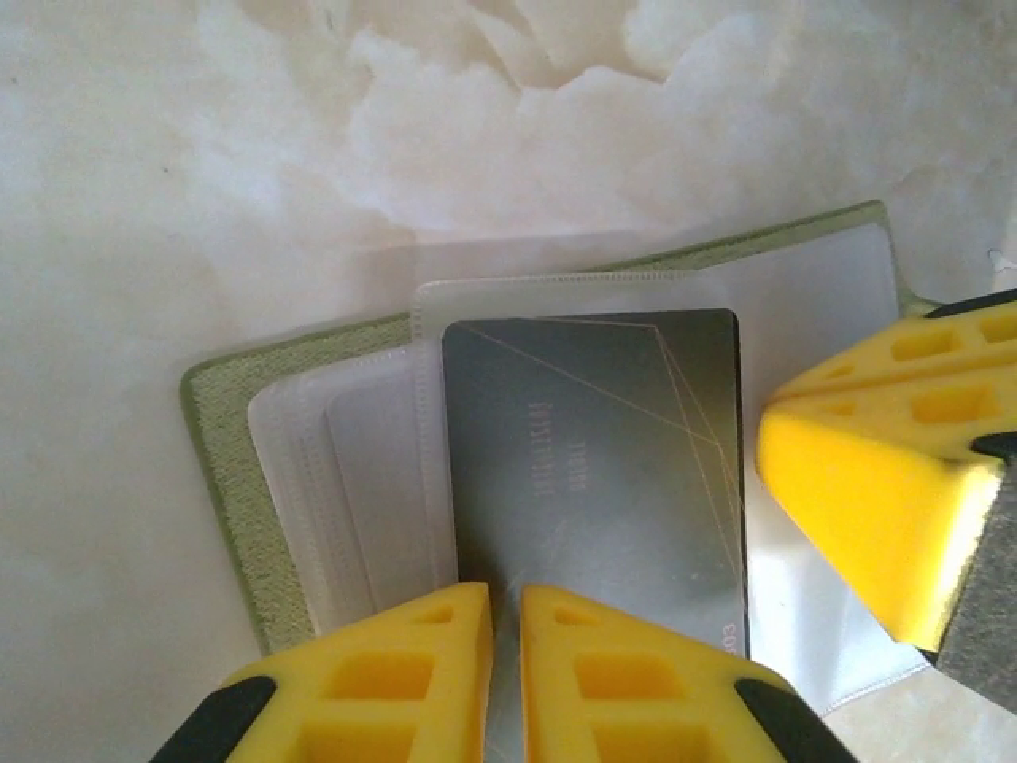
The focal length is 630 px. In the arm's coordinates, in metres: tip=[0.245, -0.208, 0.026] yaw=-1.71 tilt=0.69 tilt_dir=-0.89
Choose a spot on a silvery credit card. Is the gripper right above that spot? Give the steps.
Silvery credit card: pixel (596, 463)
Spot straight below the gripper: (492, 608)
Offset right in the image ~ 0.017 m
Offset up in the image ~ 0.022 m
Image right, in the arm's axes = (cos(yaw), sin(yaw)) = (cos(-1.71), sin(-1.71)) = (-0.139, -0.990)
Image up, in the arm's axes = (-sin(yaw), cos(yaw)) = (0.990, -0.139)
Move = offset right * image right + offset up * image up = 0.017 * (-0.139, -0.990) + 0.022 * (0.990, -0.139) = (0.019, -0.020) m
New position = tip + move = (0.245, -0.208) + (0.019, -0.020) = (0.264, -0.228) m
Distance to move = sqrt(0.019**2 + (-0.020)**2) = 0.028 m
Lined up (within 0.02 m)? 0.028 >= 0.02, so no
